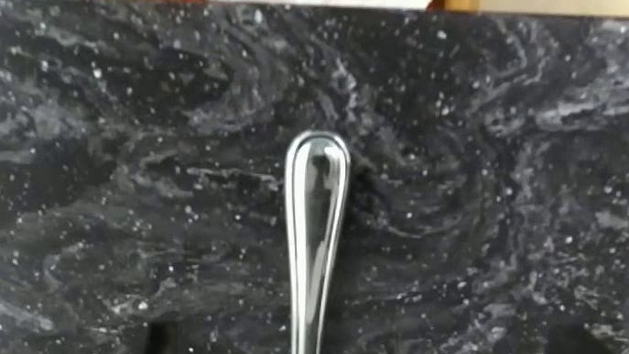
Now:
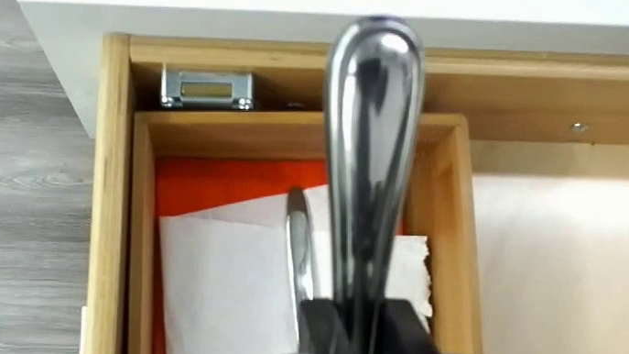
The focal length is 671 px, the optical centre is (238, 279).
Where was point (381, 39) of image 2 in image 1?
moved
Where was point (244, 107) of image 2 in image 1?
out of view
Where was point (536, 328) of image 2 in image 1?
out of view
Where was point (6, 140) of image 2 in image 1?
out of view
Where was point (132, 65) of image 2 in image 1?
out of view
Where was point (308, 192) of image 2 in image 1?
out of view
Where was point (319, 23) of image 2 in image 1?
out of view
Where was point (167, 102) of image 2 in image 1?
out of view
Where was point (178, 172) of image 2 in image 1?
out of view
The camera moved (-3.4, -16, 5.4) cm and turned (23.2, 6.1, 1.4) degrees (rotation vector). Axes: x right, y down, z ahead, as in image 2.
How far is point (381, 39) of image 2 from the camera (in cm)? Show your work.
Same point in image 1: it moved, so can't triangulate
Depth ≈ 14.7 cm
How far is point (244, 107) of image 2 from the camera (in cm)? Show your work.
Same point in image 1: out of view, so can't triangulate
Depth ≈ 30.2 cm
